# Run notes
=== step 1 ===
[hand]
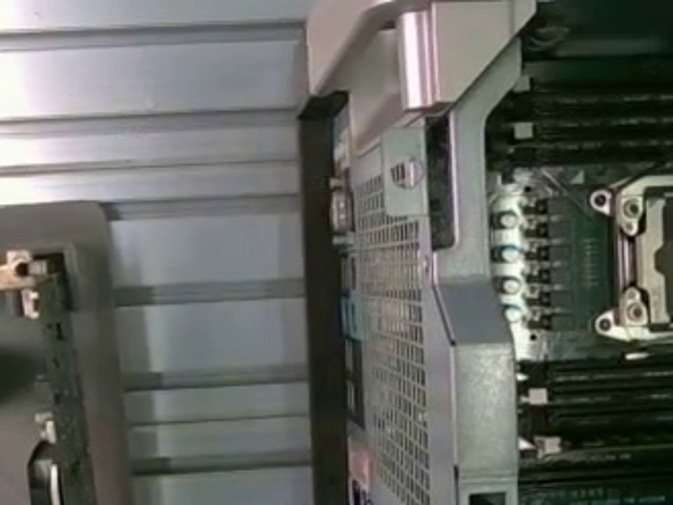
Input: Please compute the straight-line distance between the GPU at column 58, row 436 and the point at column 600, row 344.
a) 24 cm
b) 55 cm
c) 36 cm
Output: a
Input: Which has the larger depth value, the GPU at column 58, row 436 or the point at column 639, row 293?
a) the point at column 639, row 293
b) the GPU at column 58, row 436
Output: a
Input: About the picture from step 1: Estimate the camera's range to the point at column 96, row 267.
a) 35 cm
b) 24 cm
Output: a
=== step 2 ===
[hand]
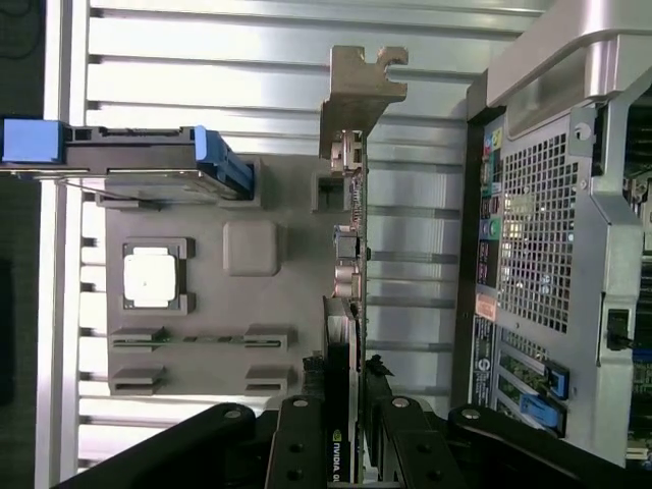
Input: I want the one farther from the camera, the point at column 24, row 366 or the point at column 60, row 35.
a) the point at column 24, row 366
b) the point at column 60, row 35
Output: a
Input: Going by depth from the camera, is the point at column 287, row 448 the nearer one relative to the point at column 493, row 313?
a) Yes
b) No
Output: a
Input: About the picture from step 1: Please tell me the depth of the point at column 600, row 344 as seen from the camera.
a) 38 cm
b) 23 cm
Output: a
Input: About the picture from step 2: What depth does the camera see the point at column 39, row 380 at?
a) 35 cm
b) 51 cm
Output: a
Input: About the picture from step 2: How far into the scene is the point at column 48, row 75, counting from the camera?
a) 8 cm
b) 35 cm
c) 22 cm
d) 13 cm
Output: b
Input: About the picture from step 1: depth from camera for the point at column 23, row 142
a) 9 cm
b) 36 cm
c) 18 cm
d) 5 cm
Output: b
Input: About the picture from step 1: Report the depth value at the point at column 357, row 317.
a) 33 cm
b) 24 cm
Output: a
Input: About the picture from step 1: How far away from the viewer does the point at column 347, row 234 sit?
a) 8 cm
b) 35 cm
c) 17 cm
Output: b
